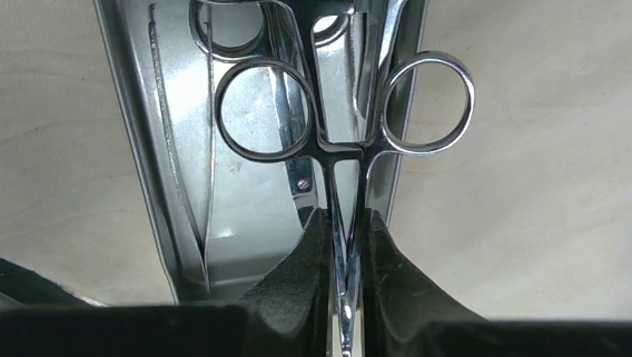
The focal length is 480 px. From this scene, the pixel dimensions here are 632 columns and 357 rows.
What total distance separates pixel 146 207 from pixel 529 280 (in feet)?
0.765

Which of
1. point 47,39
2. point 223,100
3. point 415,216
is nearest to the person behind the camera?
point 47,39

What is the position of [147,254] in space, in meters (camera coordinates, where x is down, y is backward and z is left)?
(0.033, -0.216, 0.073)

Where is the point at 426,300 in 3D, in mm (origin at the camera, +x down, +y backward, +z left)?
(20, -80, -19)

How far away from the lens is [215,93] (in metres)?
0.168

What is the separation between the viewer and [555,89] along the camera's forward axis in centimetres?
19.8

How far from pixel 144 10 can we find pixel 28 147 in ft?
0.212

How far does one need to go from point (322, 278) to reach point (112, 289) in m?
0.160

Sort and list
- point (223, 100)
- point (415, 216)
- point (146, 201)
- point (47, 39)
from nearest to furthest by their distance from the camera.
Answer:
point (47, 39) → point (223, 100) → point (146, 201) → point (415, 216)

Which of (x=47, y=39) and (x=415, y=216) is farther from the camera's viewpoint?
(x=415, y=216)

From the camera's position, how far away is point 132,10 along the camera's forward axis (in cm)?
14.8

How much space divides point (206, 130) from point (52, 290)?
119mm

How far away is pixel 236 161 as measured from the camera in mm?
195

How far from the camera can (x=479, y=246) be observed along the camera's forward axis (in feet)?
0.859

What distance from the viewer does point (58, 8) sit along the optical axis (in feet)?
0.470

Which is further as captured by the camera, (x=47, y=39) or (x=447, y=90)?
(x=447, y=90)

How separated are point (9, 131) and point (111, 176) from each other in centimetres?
3.6

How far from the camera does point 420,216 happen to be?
0.770ft

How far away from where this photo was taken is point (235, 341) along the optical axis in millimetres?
39

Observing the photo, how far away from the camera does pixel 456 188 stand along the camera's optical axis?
227 millimetres

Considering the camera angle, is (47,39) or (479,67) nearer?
(47,39)

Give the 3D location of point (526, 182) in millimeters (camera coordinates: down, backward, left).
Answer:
(2, -235, -106)

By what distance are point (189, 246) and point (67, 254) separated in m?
0.048
